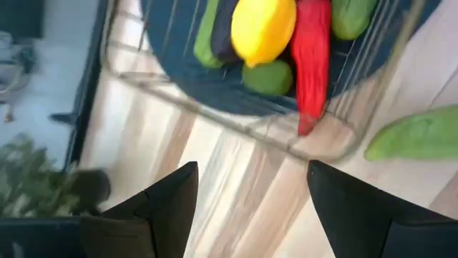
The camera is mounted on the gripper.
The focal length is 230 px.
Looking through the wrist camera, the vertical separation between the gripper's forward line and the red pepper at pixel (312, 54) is 5 centimeters up.
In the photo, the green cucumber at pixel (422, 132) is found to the right of the gripper.
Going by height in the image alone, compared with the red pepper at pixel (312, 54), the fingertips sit lower.
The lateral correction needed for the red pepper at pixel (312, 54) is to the right.
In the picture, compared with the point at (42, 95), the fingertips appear lower.
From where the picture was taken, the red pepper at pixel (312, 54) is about 20 centimeters away.
